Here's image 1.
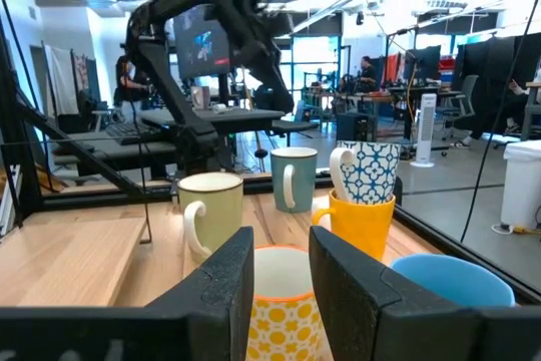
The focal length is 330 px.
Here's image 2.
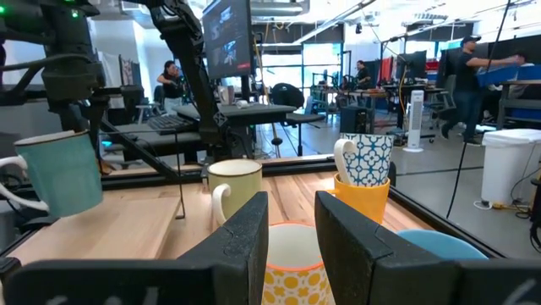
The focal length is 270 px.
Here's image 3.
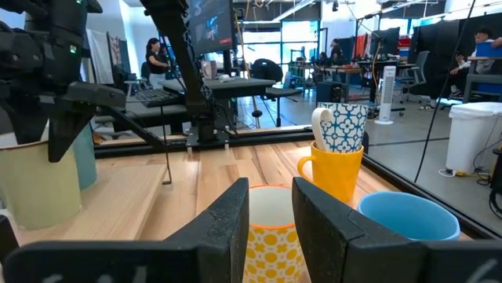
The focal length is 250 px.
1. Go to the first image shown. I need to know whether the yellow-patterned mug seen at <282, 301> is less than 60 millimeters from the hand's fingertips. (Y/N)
N
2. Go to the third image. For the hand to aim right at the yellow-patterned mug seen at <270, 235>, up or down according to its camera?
down
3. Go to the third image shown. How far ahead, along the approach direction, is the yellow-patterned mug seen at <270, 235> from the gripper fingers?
about 92 millimeters
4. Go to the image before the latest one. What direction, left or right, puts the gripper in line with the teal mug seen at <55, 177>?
left
